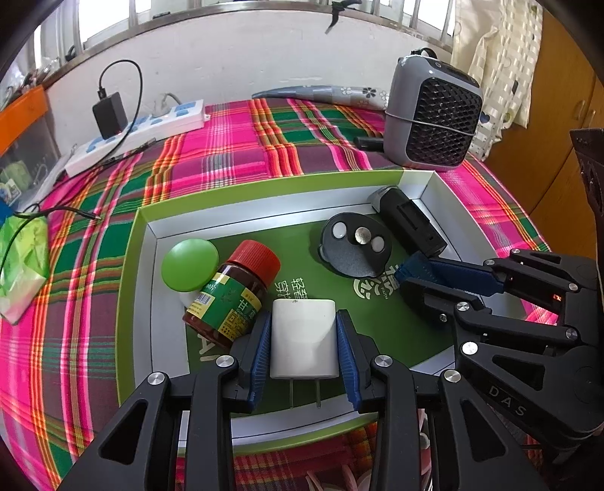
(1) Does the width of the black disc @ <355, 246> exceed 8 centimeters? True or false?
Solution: False.
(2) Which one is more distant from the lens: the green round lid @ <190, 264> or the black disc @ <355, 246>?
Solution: Probably the black disc.
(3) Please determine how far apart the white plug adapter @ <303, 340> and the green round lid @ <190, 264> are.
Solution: About 6.8 centimeters apart.
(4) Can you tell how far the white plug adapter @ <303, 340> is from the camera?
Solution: It's about 10.4 centimeters away.
